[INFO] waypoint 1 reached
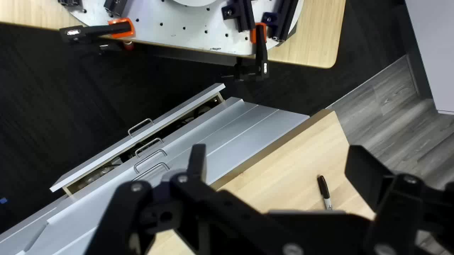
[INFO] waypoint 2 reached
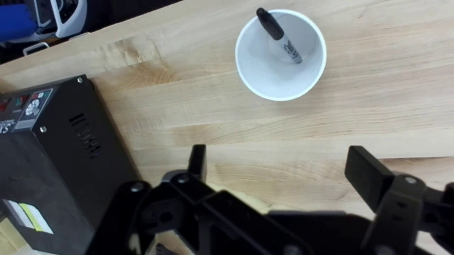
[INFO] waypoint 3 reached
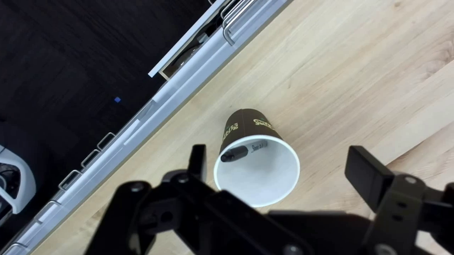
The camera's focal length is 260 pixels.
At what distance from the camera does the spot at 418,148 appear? 39 cm
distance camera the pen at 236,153 26 cm
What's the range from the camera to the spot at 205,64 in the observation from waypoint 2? 40 cm
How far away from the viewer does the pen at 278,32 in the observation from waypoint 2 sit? 25 cm
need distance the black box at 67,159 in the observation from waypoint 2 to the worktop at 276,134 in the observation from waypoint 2 35 cm
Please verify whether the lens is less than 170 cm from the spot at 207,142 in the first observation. yes
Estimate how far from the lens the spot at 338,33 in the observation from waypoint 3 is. 31 cm
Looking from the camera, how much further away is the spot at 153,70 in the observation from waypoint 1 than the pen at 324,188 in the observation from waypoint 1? 72 cm
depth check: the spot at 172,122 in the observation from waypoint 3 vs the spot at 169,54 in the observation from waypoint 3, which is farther the spot at 169,54 in the observation from waypoint 3
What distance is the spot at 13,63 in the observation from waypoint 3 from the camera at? 118 cm
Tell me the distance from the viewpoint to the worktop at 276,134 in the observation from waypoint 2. 42 cm
